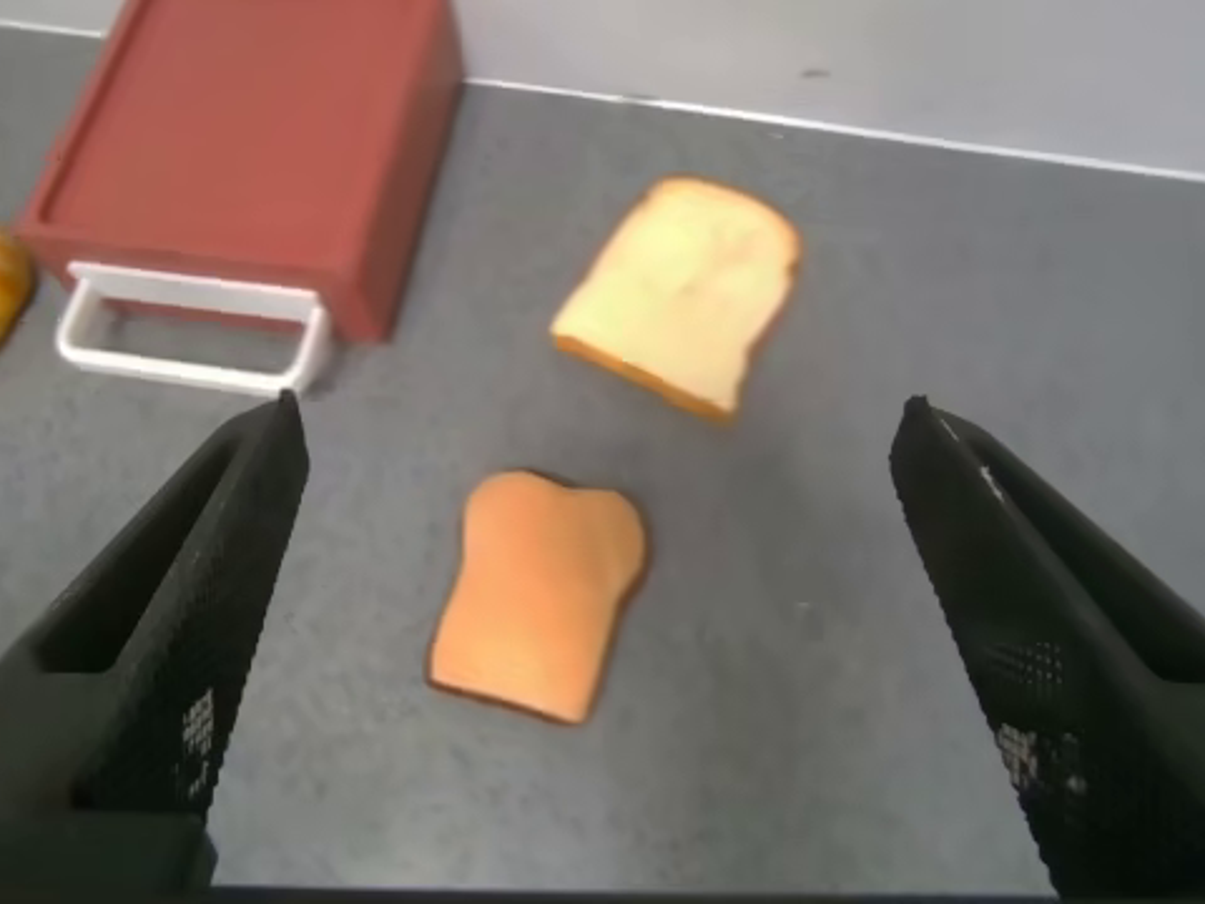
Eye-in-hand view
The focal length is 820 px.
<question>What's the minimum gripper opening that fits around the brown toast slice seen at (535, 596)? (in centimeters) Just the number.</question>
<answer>8.3</answer>
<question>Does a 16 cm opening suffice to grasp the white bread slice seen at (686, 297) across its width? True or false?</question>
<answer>True.</answer>
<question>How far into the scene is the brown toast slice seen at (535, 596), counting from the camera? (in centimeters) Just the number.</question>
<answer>39.8</answer>
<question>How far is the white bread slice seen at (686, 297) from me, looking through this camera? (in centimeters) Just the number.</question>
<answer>45.4</answer>
